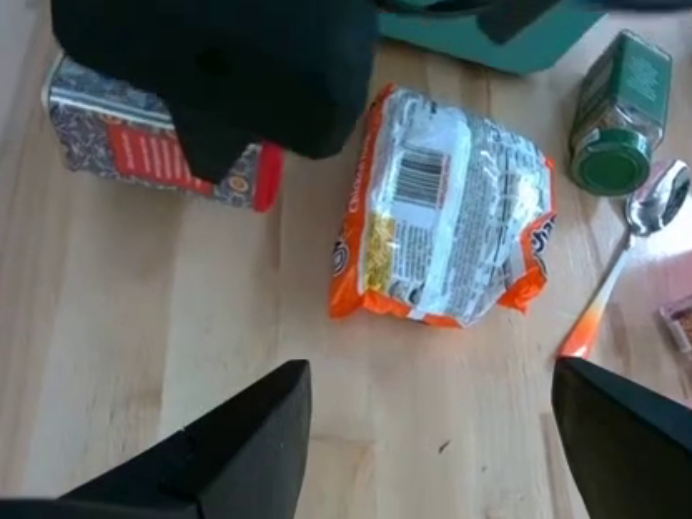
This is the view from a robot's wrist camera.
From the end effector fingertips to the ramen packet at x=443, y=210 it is 16.0 cm.
